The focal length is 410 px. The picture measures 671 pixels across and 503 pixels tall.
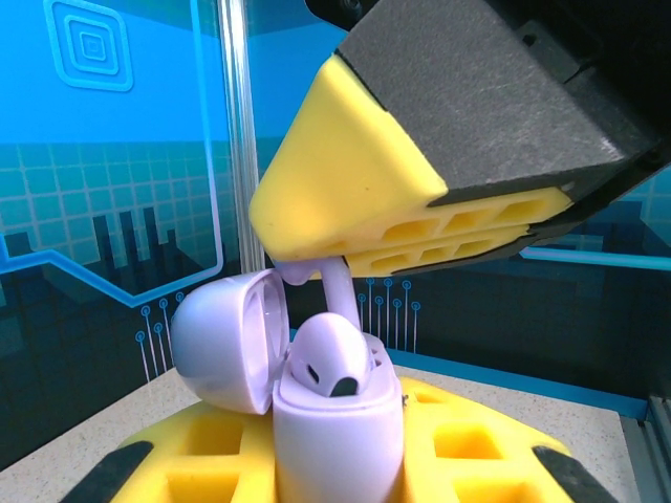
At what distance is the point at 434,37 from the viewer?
0.074 metres

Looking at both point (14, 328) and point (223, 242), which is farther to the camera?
point (223, 242)

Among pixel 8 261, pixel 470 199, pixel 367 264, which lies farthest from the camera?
pixel 8 261

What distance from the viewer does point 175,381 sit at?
701 millimetres

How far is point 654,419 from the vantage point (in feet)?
1.869

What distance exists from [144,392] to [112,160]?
0.377 meters

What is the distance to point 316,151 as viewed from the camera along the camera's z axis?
0.077 meters

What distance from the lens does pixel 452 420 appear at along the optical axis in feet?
0.217

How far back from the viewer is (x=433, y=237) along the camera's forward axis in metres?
0.085

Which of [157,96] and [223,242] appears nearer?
[157,96]

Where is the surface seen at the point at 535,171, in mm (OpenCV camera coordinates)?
(33, -13, 66)

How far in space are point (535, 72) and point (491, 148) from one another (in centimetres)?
1.8

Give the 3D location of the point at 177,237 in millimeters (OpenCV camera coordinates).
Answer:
(-286, -25, 738)

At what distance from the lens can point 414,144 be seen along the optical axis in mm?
68

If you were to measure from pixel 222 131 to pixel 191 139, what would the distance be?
8.4cm

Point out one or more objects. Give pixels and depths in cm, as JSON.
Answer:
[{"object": "lavender charging case", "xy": [338, 434], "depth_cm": 5.3}]

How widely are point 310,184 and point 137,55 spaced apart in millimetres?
707

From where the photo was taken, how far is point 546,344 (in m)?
0.664
